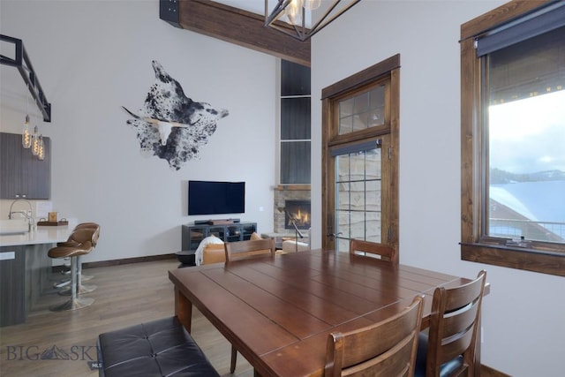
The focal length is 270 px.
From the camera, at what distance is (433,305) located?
42.0 inches

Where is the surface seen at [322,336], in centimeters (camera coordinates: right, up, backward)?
(14, -50, -93)

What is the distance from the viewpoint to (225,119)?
22.0 feet

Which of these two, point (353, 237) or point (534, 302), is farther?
point (353, 237)

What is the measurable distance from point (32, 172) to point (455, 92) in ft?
19.5

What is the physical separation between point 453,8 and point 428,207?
5.06 ft

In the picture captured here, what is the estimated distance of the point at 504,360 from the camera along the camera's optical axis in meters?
1.84

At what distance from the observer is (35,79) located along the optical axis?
3.82 m

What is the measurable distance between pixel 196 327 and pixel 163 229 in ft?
11.4

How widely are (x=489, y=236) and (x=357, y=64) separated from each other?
2032 millimetres

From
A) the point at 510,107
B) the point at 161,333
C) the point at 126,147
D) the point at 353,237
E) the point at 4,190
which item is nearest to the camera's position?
the point at 161,333

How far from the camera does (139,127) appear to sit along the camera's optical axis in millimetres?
5578

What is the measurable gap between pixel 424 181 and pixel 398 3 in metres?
1.62

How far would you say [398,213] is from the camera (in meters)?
2.48

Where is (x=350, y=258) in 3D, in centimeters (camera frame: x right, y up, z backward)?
(53, -54, -212)

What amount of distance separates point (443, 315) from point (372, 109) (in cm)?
221

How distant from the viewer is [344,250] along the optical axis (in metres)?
3.15

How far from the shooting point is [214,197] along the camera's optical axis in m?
6.37

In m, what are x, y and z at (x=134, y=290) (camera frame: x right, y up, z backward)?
(-2.09, -1.45, -3.86)

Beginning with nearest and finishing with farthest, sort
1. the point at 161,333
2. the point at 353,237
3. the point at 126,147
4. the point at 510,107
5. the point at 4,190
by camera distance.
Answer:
the point at 161,333 → the point at 510,107 → the point at 353,237 → the point at 4,190 → the point at 126,147

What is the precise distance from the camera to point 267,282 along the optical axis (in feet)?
4.99

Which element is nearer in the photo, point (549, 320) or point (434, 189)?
point (549, 320)

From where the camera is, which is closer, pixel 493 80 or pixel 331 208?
pixel 493 80
